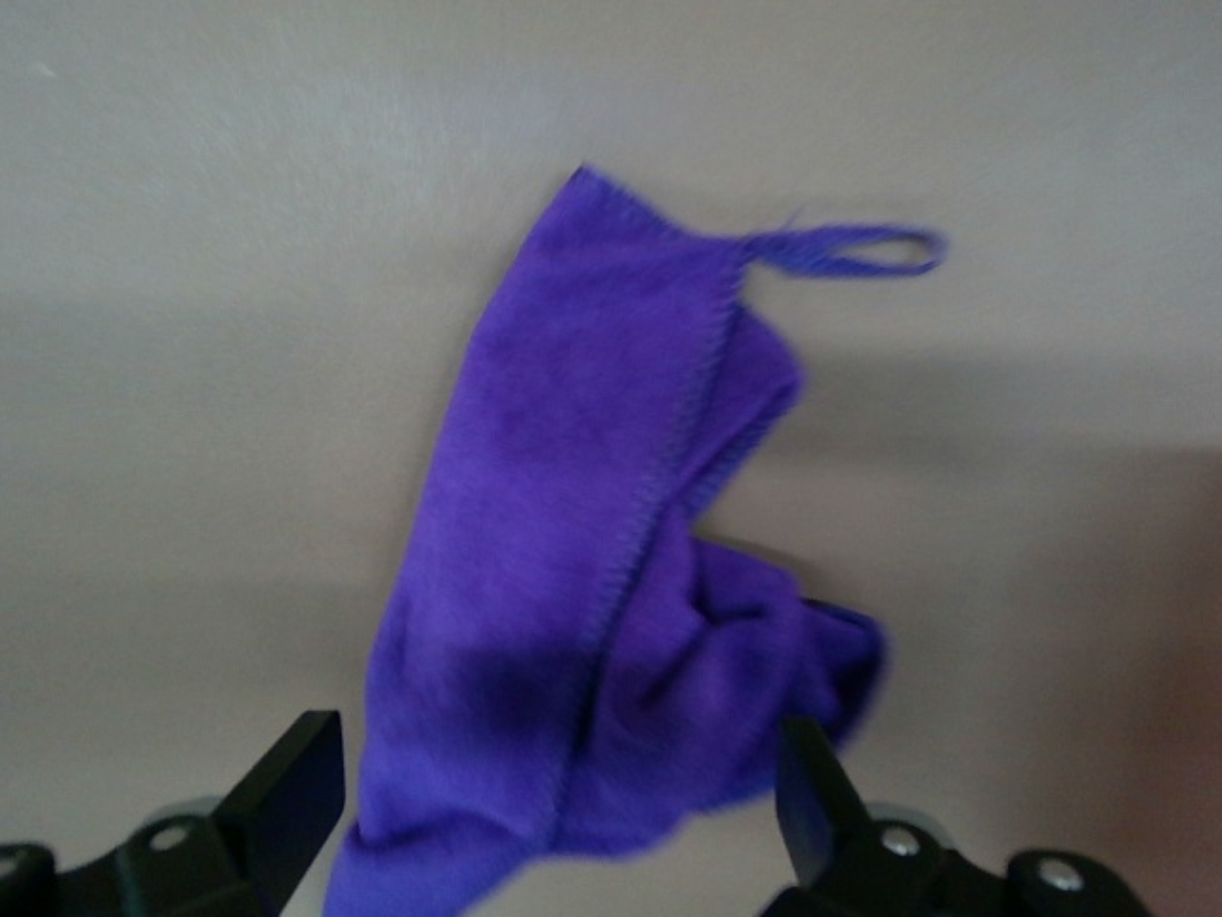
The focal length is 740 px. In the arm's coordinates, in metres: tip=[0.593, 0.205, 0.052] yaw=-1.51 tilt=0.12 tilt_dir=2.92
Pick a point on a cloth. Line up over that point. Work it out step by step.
Cloth: at (587, 669)
Where the gripper would land: (574, 681)
Offset right in the picture ~ 0.003 m
Offset up in the picture ~ 0.004 m
Picture right, in the arm's axes = (cos(yaw), sin(yaw)) = (cos(-1.51), sin(-1.51)) = (0.061, -0.998)
Picture up, in the arm's axes = (-sin(yaw), cos(yaw)) = (0.998, 0.061)
Move = offset right * picture right + offset up * picture up = 0.003 * (0.061, -0.998) + 0.004 * (0.998, 0.061) = (0.004, -0.003) m
New position = tip + move = (0.593, 0.205) + (0.004, -0.003) = (0.597, 0.202) m
Distance to move = sqrt(0.004**2 + (-0.003)**2) = 0.005 m
Lined up before moving (within 0.02 m)? 0.005 < 0.02, so yes
